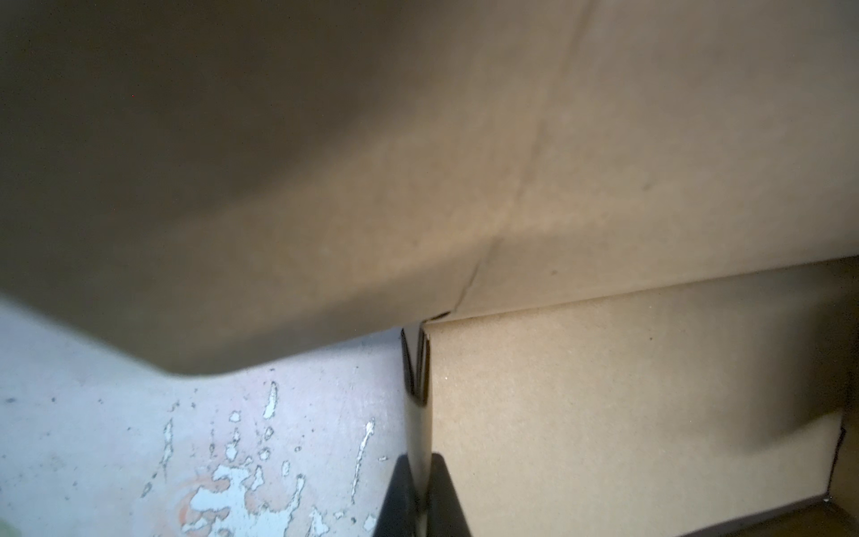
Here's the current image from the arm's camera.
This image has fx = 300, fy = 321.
- the cardboard @ column 645, row 412 lateral offset from jaws (centimeters): 11.6 right
- TCP approach offset of the cardboard @ column 645, row 412 (centimeters): 4.8
